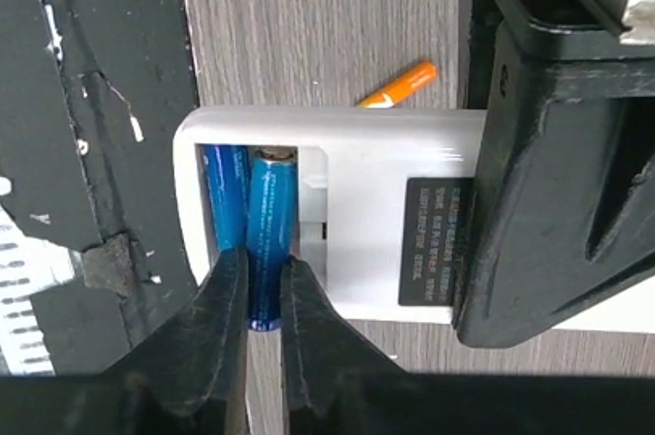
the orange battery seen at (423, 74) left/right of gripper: right
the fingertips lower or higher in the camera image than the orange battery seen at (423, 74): lower
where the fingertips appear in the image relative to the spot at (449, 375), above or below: above
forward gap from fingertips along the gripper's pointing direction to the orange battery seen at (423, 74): 16.2cm
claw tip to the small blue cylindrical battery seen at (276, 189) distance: 2.4cm
